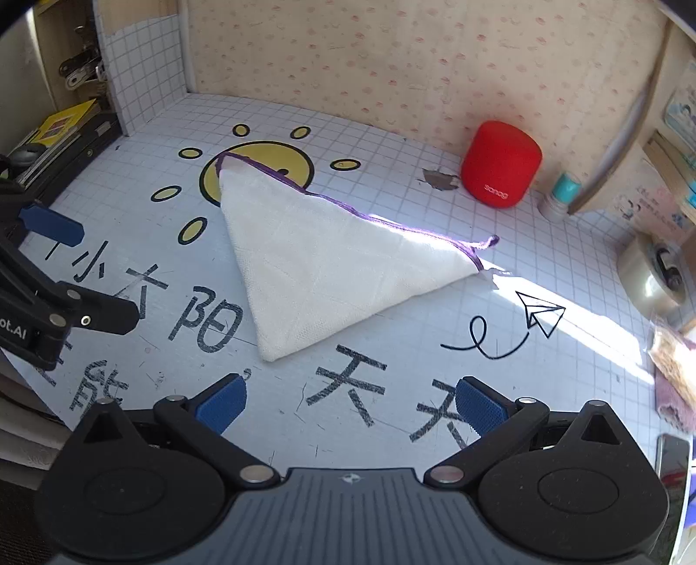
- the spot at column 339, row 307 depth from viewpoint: 8.7 inches
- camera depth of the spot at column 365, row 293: 9.0 inches
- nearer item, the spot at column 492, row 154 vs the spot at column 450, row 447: the spot at column 450, row 447
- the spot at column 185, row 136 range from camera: 13.0 inches
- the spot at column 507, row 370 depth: 9.0 inches
